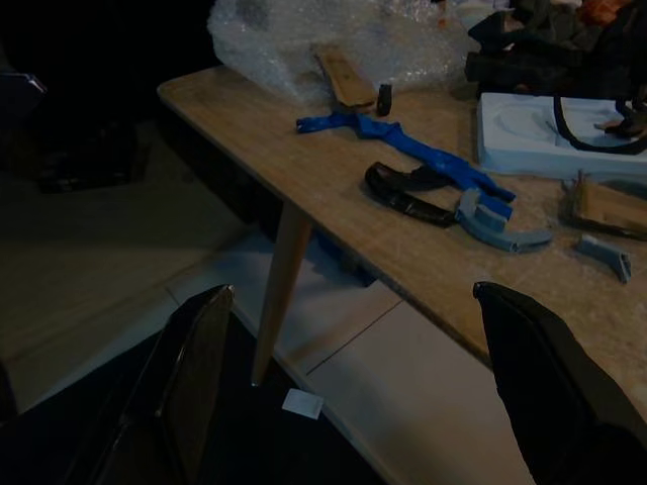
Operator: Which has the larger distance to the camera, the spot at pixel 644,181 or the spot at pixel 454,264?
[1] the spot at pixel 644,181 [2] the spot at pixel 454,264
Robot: 1
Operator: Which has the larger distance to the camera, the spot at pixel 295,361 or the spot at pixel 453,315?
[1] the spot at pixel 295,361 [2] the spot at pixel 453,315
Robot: 1
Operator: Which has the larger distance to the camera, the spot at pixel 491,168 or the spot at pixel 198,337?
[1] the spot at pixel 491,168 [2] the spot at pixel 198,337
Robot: 1
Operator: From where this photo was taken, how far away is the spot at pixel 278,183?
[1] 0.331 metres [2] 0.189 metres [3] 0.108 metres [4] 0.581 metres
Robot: 1
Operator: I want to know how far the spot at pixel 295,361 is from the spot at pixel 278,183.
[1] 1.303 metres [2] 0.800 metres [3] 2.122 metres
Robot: 2
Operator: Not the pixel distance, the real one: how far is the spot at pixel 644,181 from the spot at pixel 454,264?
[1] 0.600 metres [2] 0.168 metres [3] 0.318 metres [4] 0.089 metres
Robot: 2
